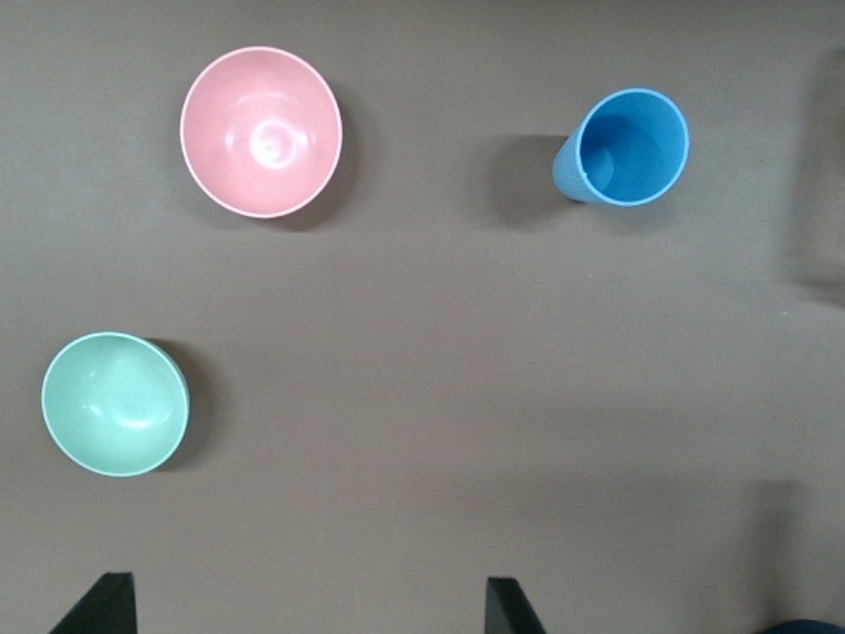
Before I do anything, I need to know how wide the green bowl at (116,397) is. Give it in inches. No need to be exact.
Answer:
5 inches
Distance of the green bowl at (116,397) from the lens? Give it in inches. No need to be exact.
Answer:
23 inches
